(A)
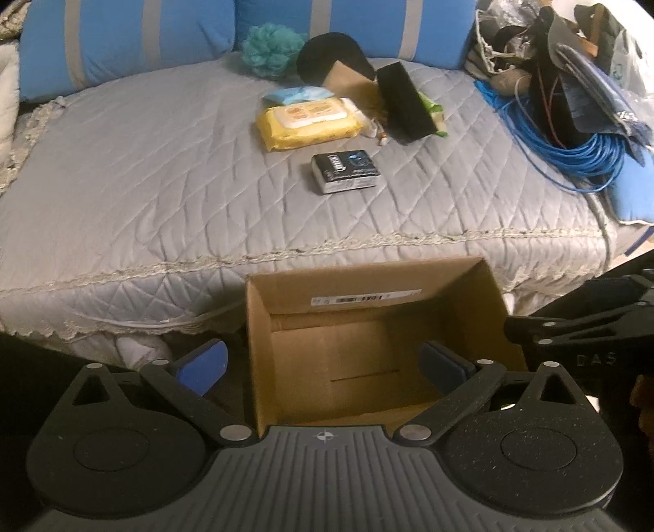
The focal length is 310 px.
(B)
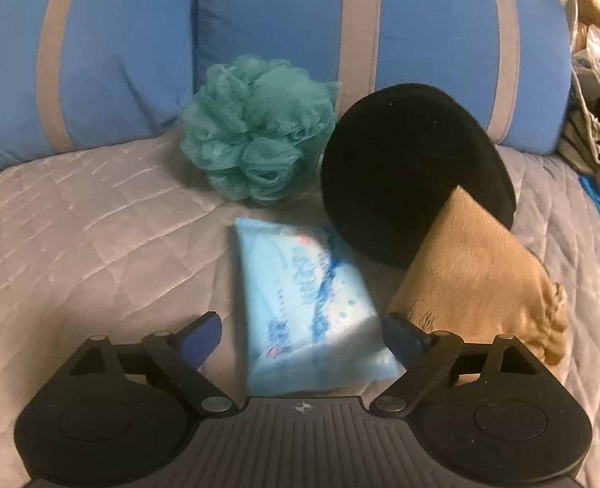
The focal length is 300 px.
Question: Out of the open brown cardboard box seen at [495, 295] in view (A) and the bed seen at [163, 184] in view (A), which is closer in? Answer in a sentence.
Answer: Pretty sure it's the open brown cardboard box.

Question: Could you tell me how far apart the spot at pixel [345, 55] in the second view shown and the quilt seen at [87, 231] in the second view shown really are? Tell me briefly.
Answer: Straight line: 12.1 inches.

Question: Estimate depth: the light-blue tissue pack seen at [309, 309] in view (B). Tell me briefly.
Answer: Close to 6.1 inches.

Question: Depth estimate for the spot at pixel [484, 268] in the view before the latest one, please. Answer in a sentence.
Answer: That's 12.1 inches.

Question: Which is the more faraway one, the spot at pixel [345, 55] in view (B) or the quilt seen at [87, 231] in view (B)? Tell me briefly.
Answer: Probably the spot at pixel [345, 55] in view (B).

